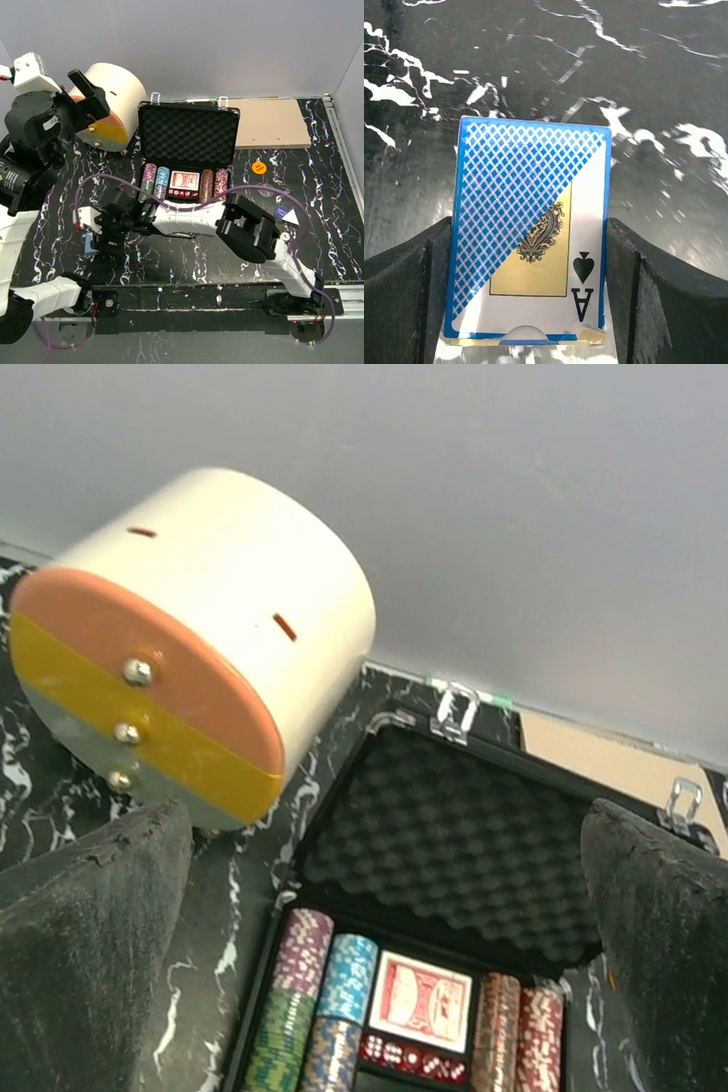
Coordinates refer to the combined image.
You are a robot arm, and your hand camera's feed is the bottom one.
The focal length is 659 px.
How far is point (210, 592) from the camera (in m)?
0.42
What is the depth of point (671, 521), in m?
0.64
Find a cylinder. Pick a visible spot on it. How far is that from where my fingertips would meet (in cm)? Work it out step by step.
Where the fingertips would meet: at (384, 812), depth ≈ 14.9 cm
Cylinder: at (204, 667), depth ≈ 40.8 cm
Ahead = object depth - fingertip depth = 40.8 - 14.9 = 25.9 cm
Right of the fingertips ≈ -11.6 cm
Down from the fingertips ≈ -5.9 cm
Total distance = √(ahead² + right² + down²) = √(25.9² + (-11.6)² + (-5.9)²) = 29.0 cm
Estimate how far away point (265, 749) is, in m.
0.44
